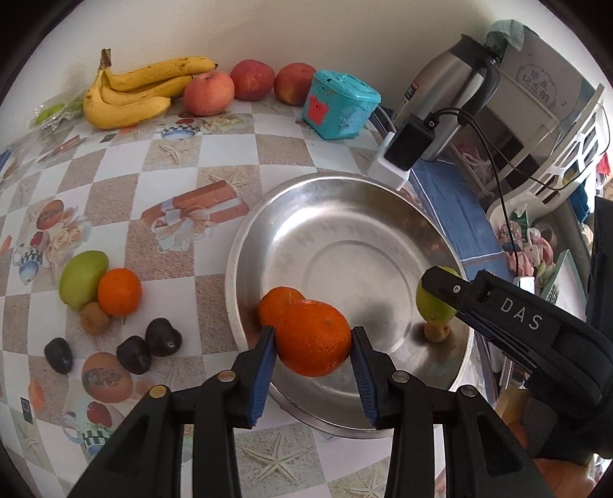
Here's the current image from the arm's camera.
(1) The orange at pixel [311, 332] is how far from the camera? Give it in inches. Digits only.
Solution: 3.9
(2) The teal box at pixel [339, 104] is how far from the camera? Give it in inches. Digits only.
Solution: 9.4
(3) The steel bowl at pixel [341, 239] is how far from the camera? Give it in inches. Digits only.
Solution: 8.9
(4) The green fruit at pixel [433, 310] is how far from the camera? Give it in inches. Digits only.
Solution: 6.1
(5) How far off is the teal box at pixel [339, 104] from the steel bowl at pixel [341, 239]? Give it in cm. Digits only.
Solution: 17.6
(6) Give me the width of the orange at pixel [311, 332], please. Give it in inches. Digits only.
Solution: 1.4
